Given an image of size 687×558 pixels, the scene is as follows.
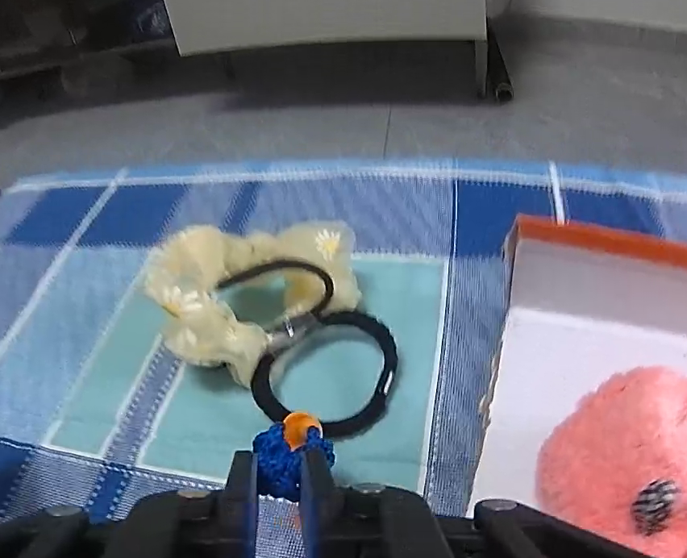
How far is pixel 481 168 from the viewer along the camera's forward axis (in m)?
0.355

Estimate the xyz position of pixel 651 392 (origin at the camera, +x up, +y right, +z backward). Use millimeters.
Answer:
(-33, 98, -168)

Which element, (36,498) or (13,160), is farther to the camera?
(13,160)

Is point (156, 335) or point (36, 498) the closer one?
point (36, 498)

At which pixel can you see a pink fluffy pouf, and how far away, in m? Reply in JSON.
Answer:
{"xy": [645, 457], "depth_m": 0.154}

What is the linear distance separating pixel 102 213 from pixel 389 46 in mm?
1236

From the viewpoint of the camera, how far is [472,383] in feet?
0.792

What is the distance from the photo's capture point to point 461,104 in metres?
1.213

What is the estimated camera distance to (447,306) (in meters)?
0.275

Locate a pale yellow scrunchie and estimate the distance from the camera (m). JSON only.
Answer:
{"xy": [226, 288], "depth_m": 0.250}

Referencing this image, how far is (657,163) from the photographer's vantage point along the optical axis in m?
1.019

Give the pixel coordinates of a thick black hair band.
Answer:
[324, 372]

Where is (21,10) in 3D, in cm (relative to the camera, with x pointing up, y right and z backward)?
(68.8, -77.6, -123.3)

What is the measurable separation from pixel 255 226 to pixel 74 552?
0.896 ft

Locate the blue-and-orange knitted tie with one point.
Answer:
(294,455)

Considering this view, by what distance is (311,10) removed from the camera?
1026 mm

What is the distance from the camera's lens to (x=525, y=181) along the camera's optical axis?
340mm

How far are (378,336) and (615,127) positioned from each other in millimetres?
1080

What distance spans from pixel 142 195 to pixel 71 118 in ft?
3.980

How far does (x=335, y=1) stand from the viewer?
1008 mm

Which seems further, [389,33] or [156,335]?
[389,33]
